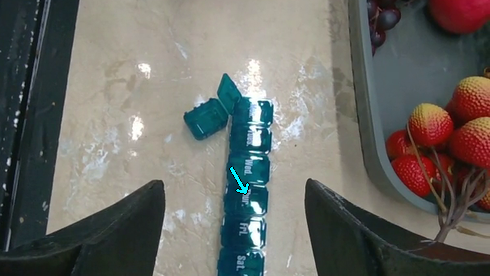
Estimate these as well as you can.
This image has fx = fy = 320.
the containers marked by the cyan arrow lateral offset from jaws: 0.8cm right.
